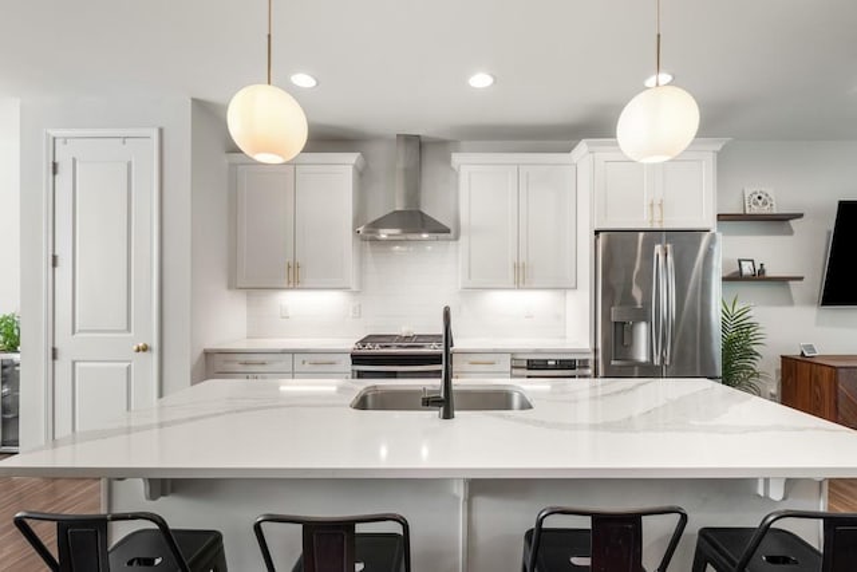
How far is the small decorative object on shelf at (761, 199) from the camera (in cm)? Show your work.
Endpoints: (743, 200), (775, 200)
Actual size ≈ 27.1 cm
Size in the image = 775 − 743 = 32 px
Focal length ≈ 450 px
Depth = focal length × actual size / size in the image = 450 × 27.1 / 32 = 381.1 cm
